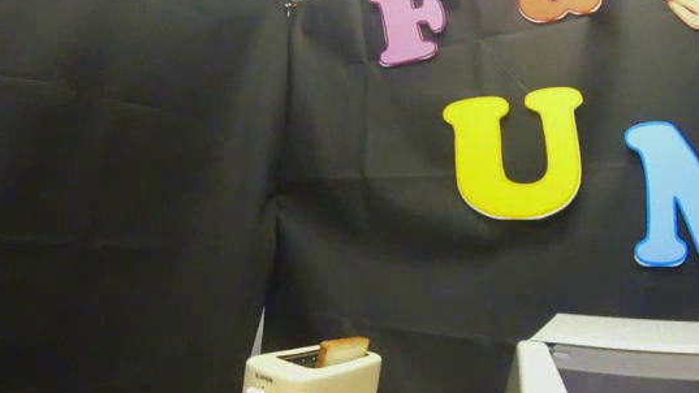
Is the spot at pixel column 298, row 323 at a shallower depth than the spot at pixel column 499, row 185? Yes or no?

no

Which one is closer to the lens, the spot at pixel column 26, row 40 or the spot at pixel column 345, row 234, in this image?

spot at pixel column 26, row 40

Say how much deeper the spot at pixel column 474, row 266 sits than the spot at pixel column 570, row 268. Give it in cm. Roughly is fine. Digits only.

11

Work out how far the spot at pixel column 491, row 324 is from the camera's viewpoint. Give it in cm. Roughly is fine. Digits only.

76

